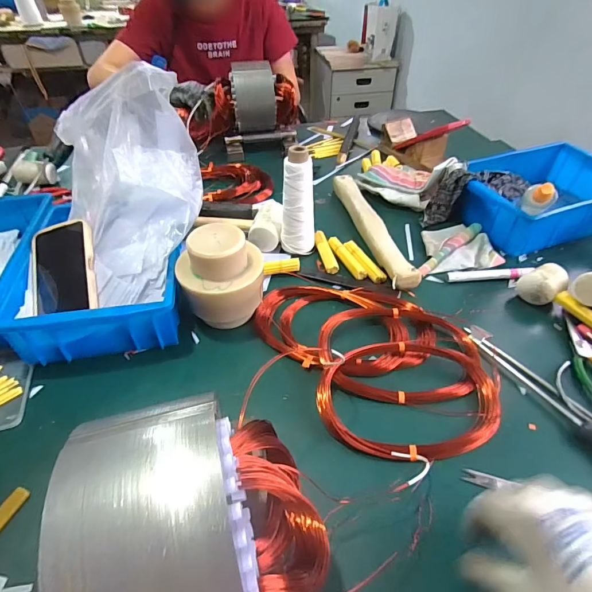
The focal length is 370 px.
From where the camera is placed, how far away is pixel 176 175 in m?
0.52

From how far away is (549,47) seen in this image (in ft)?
4.47

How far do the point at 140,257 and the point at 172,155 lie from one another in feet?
0.51

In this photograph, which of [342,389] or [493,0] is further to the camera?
[493,0]

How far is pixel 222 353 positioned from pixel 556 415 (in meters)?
0.41

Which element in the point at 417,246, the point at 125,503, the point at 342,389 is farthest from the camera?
the point at 417,246

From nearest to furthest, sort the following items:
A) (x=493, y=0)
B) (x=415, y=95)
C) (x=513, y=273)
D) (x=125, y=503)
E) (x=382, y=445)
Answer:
(x=125, y=503) < (x=382, y=445) < (x=513, y=273) < (x=493, y=0) < (x=415, y=95)

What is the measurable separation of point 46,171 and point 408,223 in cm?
77.1

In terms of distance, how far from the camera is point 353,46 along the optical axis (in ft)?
8.00

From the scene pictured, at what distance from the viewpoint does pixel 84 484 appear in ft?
0.64

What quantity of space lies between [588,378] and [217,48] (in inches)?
45.86

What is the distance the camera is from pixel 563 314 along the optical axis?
540 mm

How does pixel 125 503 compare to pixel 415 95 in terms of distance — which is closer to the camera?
pixel 125 503

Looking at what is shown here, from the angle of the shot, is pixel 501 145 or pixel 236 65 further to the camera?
pixel 501 145

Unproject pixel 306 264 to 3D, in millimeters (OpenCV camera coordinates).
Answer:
(17, -52, 616)

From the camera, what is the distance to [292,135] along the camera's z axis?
37.49 inches

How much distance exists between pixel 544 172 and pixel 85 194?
35.01 inches

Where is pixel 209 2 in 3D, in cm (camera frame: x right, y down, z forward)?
(-23.2, -78.6, 99.3)

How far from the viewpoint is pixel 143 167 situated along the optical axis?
1.579 ft

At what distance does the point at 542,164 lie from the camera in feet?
2.60

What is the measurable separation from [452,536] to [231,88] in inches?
36.42

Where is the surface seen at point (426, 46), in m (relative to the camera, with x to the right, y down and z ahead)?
(0.723, -1.380, 2.058)

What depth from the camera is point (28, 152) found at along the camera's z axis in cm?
93.4
